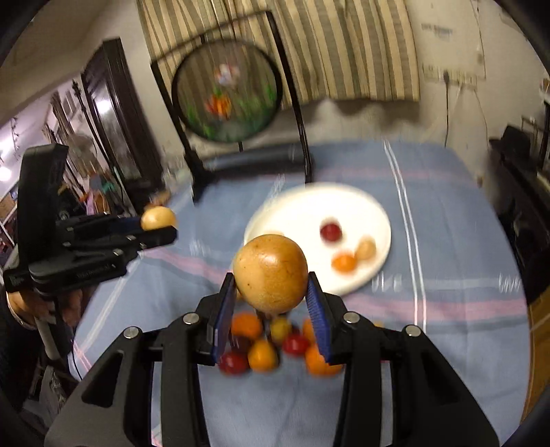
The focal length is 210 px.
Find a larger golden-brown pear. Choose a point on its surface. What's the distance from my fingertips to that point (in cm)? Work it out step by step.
Where the fingertips would meet: at (274, 282), depth ≈ 12.9 cm
Larger golden-brown pear: at (271, 272), depth ≈ 10.3 cm
Ahead = object depth − fingertip depth = 10.3 − 12.9 = -2.6 cm
Right of the fingertips ≈ -0.2 cm
Down from the fingertips ≈ -1.3 cm
Straight-line distance = √(ahead² + right² + down²) = √((-2.6)² + (-0.2)² + (-1.3)²) = 2.9 cm
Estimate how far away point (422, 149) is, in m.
0.483
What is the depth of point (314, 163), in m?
0.578
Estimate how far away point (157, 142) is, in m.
1.474
